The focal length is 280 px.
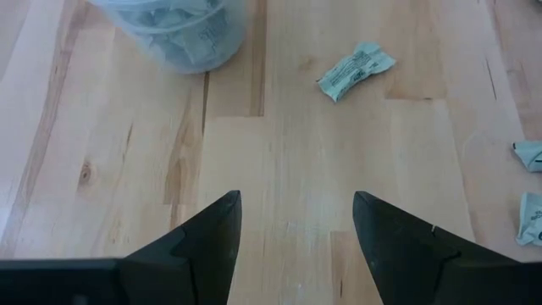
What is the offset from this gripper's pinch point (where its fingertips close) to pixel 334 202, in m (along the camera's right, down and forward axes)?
(0.029, 0.011, 0.068)

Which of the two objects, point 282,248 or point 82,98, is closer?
point 282,248

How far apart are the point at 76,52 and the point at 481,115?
12.58 inches

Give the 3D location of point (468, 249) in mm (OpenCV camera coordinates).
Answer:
(45, 21, 62)

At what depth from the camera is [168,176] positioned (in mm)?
190

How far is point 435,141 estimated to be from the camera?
186 mm

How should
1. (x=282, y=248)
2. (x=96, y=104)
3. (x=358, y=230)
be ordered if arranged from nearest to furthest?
(x=358, y=230) → (x=282, y=248) → (x=96, y=104)

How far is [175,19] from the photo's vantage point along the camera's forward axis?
0.523 ft

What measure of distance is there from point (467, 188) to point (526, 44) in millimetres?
128

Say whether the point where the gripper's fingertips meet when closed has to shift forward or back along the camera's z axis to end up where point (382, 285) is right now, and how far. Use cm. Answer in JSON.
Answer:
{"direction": "back", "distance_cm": 2.5}

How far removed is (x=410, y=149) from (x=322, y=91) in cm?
7.4

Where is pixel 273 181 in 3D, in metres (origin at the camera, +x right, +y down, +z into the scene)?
(0.000, 0.017, 0.184)

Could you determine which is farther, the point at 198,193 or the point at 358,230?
the point at 198,193

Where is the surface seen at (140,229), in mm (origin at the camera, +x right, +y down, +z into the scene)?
(-88, 48, 180)

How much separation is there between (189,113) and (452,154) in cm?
18.7

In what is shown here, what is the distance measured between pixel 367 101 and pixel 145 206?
0.563 feet

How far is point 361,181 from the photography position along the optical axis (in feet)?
0.59

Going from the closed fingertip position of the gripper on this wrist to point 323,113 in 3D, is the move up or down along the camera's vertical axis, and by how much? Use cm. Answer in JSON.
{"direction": "up", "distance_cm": 5.0}

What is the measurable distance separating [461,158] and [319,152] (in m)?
0.09

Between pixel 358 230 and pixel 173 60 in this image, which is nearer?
pixel 358 230

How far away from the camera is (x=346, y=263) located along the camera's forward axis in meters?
0.17

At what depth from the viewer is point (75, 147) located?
0.20 metres

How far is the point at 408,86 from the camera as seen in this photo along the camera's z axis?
20.1cm

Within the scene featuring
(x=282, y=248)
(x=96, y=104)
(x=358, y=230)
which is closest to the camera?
(x=358, y=230)

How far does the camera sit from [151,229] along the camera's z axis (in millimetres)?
179

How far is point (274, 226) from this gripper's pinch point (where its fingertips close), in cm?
7.1

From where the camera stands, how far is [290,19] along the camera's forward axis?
0.741 ft
